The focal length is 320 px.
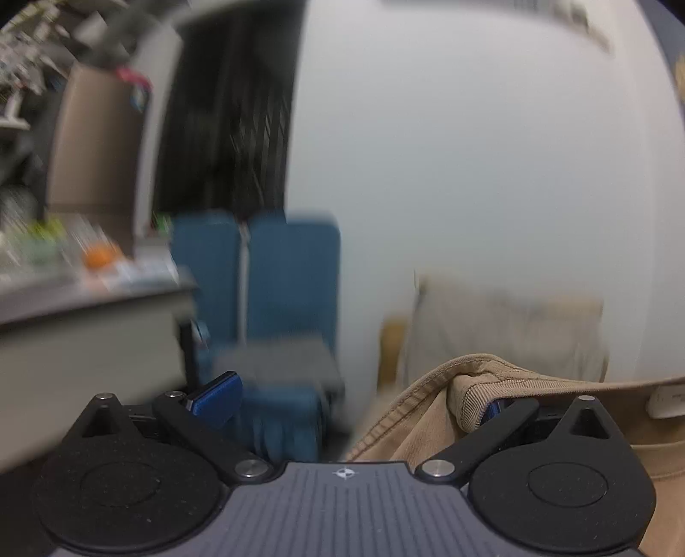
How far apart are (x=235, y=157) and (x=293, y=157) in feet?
1.199

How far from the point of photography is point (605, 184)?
83.5 centimetres

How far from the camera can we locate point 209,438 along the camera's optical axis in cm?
7.0

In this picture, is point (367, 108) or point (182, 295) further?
point (367, 108)

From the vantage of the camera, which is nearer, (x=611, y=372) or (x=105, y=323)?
(x=105, y=323)

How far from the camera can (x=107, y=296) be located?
1.253 feet

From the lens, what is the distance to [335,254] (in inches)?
46.48

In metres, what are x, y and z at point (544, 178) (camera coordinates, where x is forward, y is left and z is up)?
(0.914, -0.705, 0.424)

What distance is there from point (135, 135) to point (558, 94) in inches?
81.60

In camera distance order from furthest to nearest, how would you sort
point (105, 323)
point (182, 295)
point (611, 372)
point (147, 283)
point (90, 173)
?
1. point (90, 173)
2. point (611, 372)
3. point (182, 295)
4. point (147, 283)
5. point (105, 323)

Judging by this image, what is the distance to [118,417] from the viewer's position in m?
0.071

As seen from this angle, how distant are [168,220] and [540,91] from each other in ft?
6.063

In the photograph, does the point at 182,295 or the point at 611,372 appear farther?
the point at 611,372

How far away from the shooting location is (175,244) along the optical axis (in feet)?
4.102

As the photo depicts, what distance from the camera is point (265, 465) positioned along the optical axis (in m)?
0.061

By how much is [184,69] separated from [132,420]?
2.111m

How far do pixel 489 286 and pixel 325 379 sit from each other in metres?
0.597

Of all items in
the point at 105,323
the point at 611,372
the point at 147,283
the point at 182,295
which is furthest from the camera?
the point at 611,372

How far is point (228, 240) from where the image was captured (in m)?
1.233

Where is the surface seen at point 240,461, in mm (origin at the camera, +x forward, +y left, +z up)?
(62, 23, -36)

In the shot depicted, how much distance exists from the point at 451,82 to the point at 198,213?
1.292 metres

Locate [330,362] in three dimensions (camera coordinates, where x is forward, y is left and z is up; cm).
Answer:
(94.7, 4.2, -19.1)

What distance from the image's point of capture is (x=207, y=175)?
139.9cm
